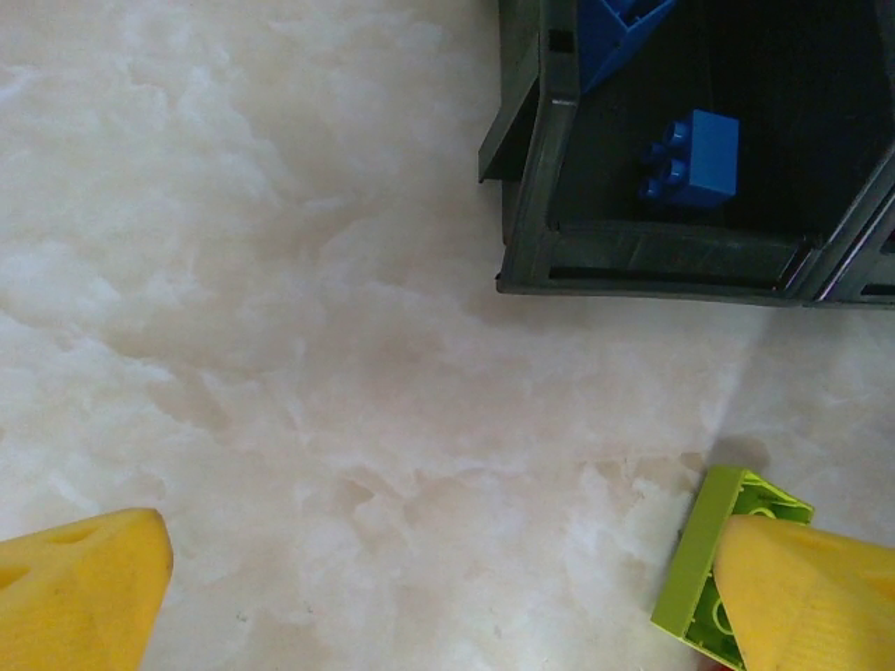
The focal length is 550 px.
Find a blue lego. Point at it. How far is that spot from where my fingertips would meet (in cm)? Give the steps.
Where the fingertips would meet: pixel (442, 540), depth ≈ 9.4 cm
Blue lego: pixel (691, 167), depth ≈ 20.1 cm
Ahead = object depth - fingertip depth = 20.1 - 9.4 = 10.7 cm
Right of the fingertips ≈ 9.2 cm
Down from the fingertips ≈ -9.8 cm
Distance = sqrt(ahead^2 + right^2 + down^2) = sqrt(10.7^2 + 9.2^2 + (-9.8)^2) = 17.2 cm
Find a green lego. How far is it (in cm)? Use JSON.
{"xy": [688, 611], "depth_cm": 18.5}
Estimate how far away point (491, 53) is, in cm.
23.4
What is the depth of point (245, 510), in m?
0.186
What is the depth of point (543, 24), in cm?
14.8
